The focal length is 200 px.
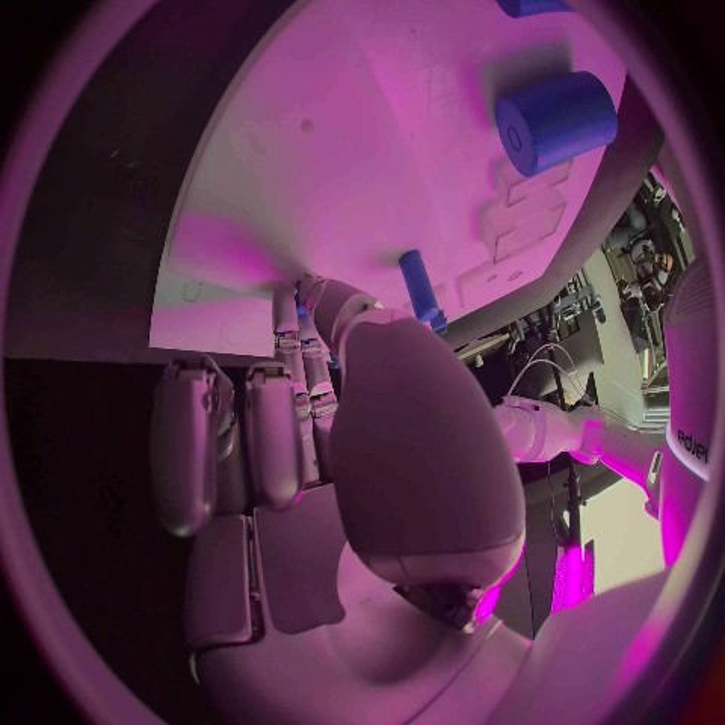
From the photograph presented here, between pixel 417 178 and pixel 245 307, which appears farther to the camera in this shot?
pixel 245 307

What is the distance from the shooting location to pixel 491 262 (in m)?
0.178

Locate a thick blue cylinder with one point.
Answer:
(555, 117)

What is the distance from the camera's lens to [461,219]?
0.119 meters

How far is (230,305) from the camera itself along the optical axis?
13.5 cm

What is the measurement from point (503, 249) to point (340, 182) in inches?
5.31

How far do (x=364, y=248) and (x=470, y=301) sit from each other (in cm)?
20.5

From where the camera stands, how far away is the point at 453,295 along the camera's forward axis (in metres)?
0.229

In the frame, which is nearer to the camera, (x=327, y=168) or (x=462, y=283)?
(x=327, y=168)

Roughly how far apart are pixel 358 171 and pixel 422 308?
0.071 m

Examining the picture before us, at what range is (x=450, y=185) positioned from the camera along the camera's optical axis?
0.301 feet

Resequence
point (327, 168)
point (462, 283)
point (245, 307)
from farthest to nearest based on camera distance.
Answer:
point (462, 283), point (245, 307), point (327, 168)

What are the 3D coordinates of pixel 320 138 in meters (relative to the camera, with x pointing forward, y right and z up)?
(0.060, -0.014, 0.070)

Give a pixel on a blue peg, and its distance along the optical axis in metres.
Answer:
(420, 289), 0.120 metres

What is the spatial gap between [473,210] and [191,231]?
0.551 ft

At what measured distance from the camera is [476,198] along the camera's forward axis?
0.103 meters

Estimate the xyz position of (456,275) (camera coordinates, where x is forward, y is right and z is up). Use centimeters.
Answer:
(19.3, 10.4, 7.3)

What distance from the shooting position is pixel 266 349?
222mm

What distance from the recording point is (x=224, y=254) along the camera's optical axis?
0.298ft
